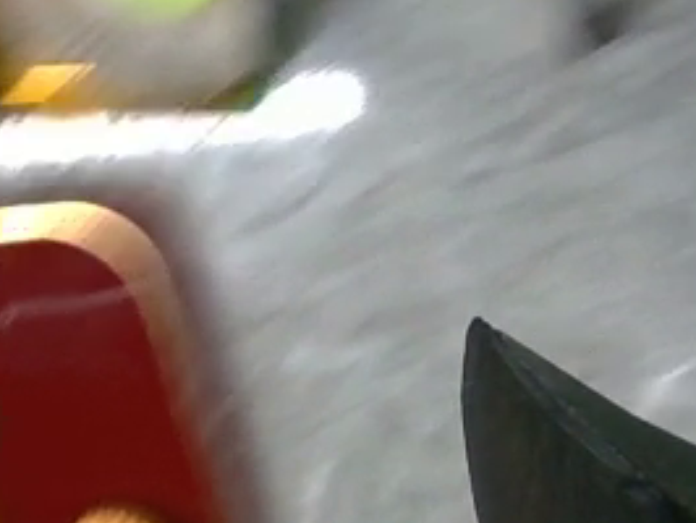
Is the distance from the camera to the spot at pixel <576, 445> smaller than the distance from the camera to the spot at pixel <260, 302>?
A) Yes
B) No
A
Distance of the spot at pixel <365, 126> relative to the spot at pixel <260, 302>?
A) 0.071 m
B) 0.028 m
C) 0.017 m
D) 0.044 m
A
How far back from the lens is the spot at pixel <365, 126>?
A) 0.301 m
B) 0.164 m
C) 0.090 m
A
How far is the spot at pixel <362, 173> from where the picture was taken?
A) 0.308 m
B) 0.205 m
A
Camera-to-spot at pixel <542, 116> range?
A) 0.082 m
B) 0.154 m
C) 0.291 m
C
